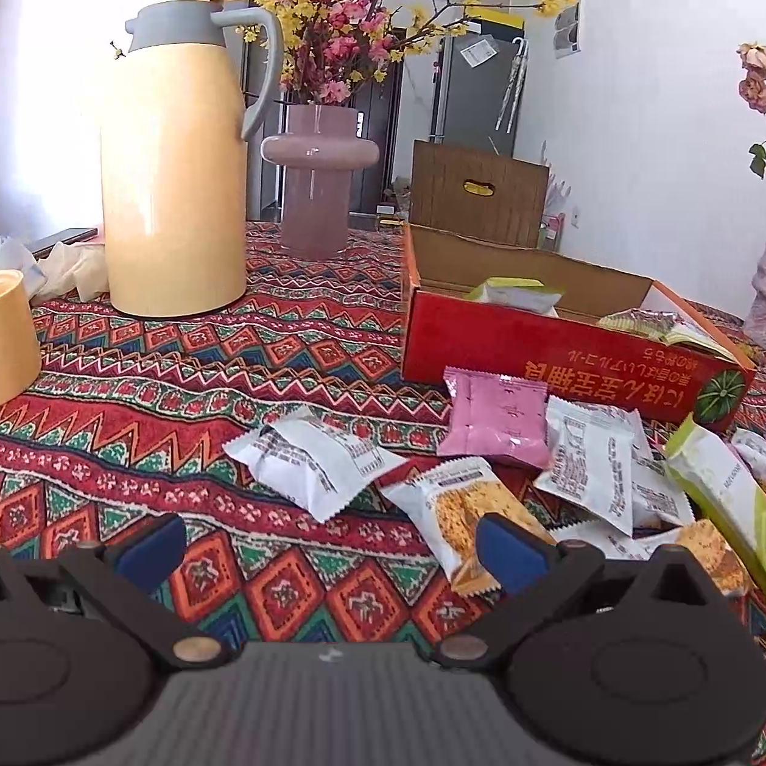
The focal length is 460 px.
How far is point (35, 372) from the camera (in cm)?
28.9
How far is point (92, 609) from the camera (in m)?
0.070
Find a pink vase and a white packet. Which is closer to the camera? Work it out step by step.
Pink vase: at (317, 182), depth ≈ 50.9 cm
White packet: at (311, 462), depth ≈ 20.8 cm
Depths: 20.8 < 50.9
Closer: white packet
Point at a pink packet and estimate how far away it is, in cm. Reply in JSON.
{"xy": [497, 413], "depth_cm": 26.5}
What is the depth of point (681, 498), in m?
0.215
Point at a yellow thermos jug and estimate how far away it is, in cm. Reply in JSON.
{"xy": [174, 170], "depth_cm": 31.9}
